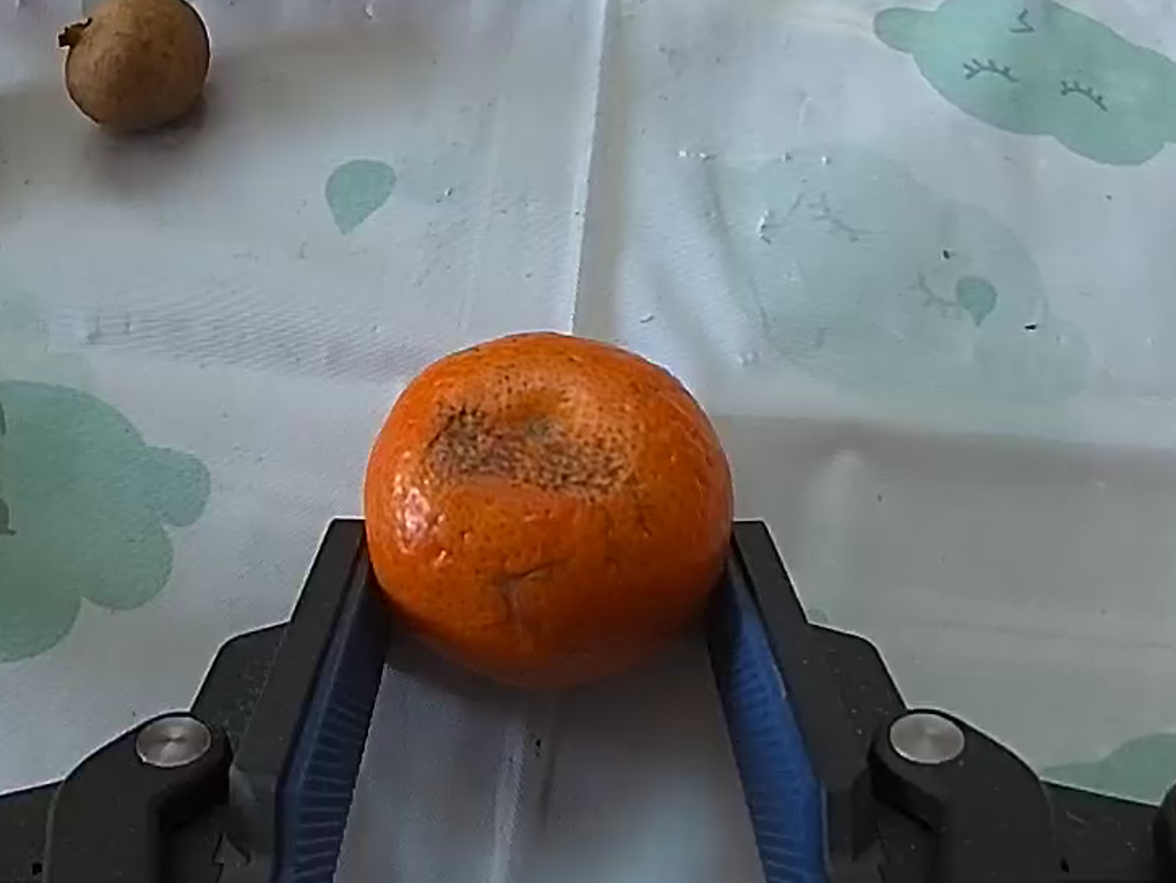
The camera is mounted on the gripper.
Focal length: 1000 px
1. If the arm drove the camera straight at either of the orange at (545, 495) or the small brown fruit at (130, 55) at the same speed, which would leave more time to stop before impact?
the small brown fruit
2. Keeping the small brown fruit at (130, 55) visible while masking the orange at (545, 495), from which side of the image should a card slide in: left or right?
right
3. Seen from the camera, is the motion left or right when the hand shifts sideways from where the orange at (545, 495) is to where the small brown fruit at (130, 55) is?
left
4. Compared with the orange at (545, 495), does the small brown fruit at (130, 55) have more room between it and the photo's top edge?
no
